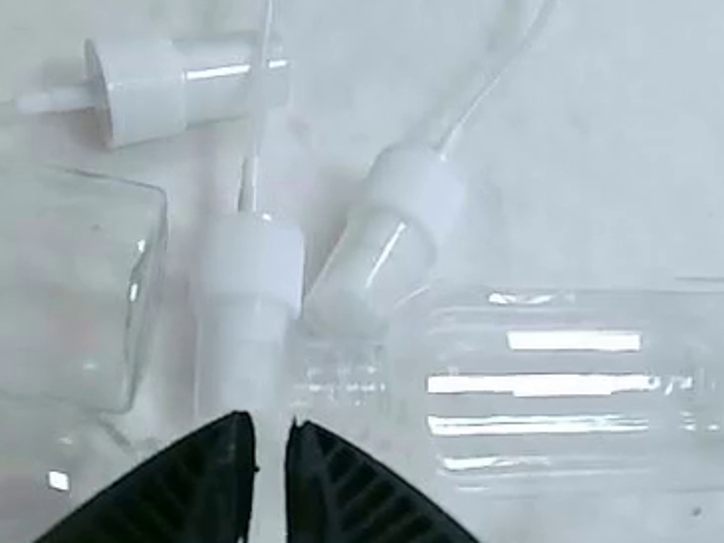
The camera is separated from the spot at pixel (492,78) by 25.0 centimeters.
The scene depth at the spot at pixel (362,296) is 19.3 centimeters.
The photo places the spot at pixel (191,369) at a depth of 18.5 centimeters.
Comparing the spot at pixel (340,218) with the spot at pixel (619,72), the nearer to the camera is the spot at pixel (340,218).
Along the camera's viewing axis, the spot at pixel (665,248) is 23.6 centimeters out.
The depth of the spot at pixel (318,30) is 24.3 centimeters.
